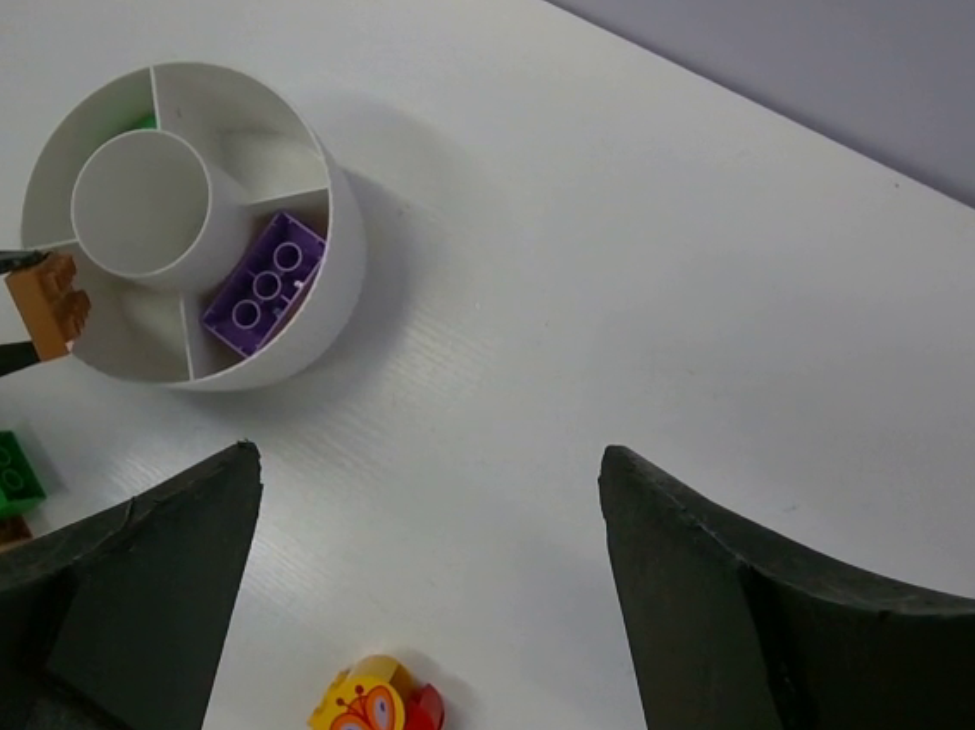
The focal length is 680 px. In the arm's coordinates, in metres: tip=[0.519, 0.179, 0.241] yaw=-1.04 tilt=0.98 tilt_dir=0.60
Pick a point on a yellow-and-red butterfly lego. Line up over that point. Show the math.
Yellow-and-red butterfly lego: pixel (376, 725)
Going straight down, the gripper lands at: (490, 450)
Offset right in the picture ≈ -0.056 m
Offset up in the picture ≈ -0.137 m
Picture right, in the arm's axes = (cos(yaw), sin(yaw)) = (cos(-1.04), sin(-1.04)) = (0.506, -0.862)
Picture up, in the arm's axes = (-sin(yaw), cos(yaw)) = (0.862, 0.506)
Move = offset right × picture right + offset up × picture up = -0.056 × (0.506, -0.862) + (-0.137) × (0.862, 0.506) = (-0.146, -0.021) m
Goal = tip + move = (0.519, 0.179) + (-0.146, -0.021) = (0.373, 0.158) m
Distance to move = √((-0.146)² + (-0.021)²) = 0.148 m
Lined up already (within 0.02 m)? 0.148 ≥ 0.02, so no
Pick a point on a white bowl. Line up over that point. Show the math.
White bowl: pixel (300, 348)
Going straight down, the gripper lands at: (490, 450)
Offset right in the picture ≈ -0.086 m
Offset up in the picture ≈ 0.048 m
Picture right, in the arm's axes = (cos(yaw), sin(yaw)) = (cos(-1.04), sin(-1.04)) = (0.506, -0.862)
Picture up, in the arm's axes = (-sin(yaw), cos(yaw)) = (0.862, 0.506)
Move = offset right × picture right + offset up × picture up = -0.086 × (0.506, -0.862) + 0.048 × (0.862, 0.506) = (-0.002, 0.098) m
Goal = tip + move = (0.519, 0.179) + (-0.002, 0.098) = (0.517, 0.277) m
Distance to move = √((-0.002)² + 0.098²) = 0.098 m
Lined up already (within 0.02 m)? 0.098 ≥ 0.02, so no
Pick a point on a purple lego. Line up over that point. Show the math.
Purple lego: pixel (266, 281)
Going straight down, the gripper lands at: (490, 450)
Offset right in the picture ≈ -0.097 m
Offset up in the picture ≈ 0.078 m
Picture right, in the arm's axes = (cos(yaw), sin(yaw)) = (cos(-1.04), sin(-1.04)) = (0.506, -0.862)
Picture up, in the arm's axes = (-sin(yaw), cos(yaw)) = (0.862, 0.506)
Move = offset right × picture right + offset up × picture up = -0.097 × (0.506, -0.862) + 0.078 × (0.862, 0.506) = (0.018, 0.123) m
Goal = tip + move = (0.519, 0.179) + (0.018, 0.123) = (0.537, 0.302) m
Distance to move = √(0.018² + 0.123²) = 0.124 m
Lined up already (within 0.02 m)? 0.124 ≥ 0.02, so no
